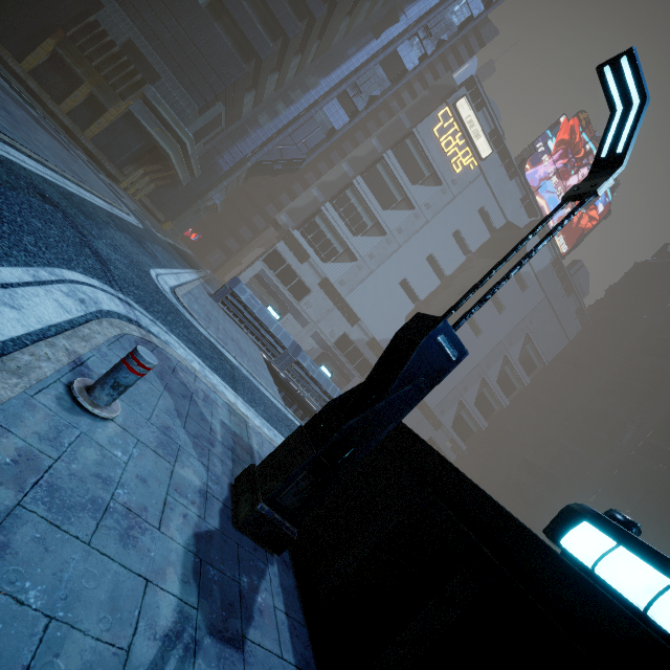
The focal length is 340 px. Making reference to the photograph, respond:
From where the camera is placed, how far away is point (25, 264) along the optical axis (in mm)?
3824

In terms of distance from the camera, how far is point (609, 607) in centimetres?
205

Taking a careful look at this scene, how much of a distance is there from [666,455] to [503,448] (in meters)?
23.6

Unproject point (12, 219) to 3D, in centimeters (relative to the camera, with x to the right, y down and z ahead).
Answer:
(-431, -154, 447)

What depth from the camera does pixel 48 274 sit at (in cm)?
411

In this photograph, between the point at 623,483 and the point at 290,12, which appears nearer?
the point at 290,12

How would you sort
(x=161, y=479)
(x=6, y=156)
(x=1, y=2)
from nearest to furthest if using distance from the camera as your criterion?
1. (x=161, y=479)
2. (x=6, y=156)
3. (x=1, y=2)

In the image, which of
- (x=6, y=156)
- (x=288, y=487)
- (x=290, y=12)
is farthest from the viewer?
(x=290, y=12)

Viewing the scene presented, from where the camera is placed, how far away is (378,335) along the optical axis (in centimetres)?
5278

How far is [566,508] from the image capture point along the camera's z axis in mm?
2582

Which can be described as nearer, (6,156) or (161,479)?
(161,479)

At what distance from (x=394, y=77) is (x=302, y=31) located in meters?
18.4

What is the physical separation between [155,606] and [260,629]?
0.97m

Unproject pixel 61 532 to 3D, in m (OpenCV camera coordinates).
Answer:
(-1.49, 1.07, 1.82)

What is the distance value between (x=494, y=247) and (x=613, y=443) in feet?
129

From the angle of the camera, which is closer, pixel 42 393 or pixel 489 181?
pixel 42 393

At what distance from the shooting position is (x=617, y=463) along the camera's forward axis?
5288cm

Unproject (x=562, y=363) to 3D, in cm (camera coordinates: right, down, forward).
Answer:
(4741, 599, 6975)

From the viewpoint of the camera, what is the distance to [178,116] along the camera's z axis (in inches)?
973

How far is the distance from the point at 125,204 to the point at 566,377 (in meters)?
77.0

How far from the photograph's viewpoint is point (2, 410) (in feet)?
6.88

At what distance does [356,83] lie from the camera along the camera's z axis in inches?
1561

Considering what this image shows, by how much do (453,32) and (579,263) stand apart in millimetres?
49001
